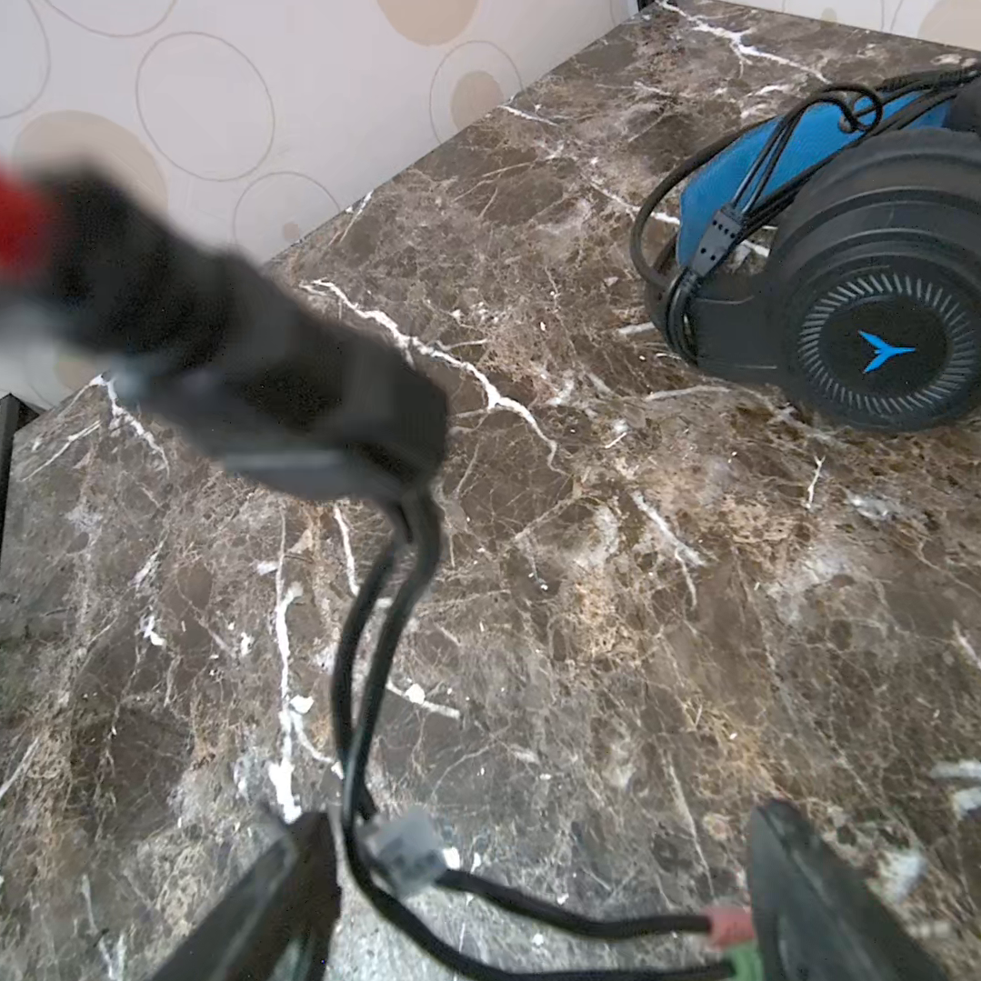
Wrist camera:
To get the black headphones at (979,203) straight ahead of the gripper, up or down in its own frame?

up

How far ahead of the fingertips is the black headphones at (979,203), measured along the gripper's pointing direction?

around 14.1 cm

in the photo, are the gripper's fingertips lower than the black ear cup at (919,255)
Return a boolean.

true

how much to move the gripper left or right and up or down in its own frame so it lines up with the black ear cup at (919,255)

right: 12.1 cm and up: 6.1 cm

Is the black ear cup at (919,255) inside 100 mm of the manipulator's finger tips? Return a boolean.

false

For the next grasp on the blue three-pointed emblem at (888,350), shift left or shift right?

right

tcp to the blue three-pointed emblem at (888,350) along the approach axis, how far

around 15.1 cm

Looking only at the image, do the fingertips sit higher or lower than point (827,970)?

higher

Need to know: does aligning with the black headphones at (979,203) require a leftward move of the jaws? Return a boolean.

false

